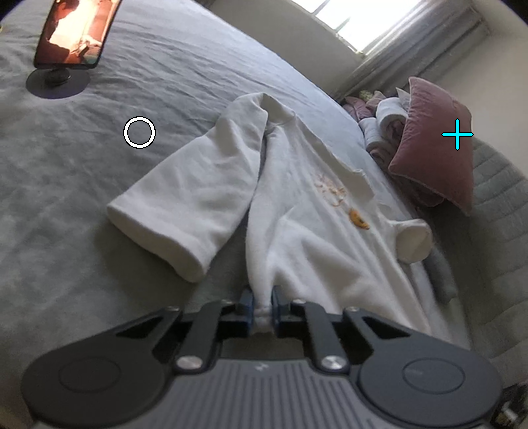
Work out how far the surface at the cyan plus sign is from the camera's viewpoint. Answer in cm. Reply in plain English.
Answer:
It's 71.8 cm away.
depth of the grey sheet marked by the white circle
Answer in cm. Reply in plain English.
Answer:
19.4 cm.
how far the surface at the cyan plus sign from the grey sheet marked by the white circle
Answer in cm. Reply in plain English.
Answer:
Roughly 111.0 cm.
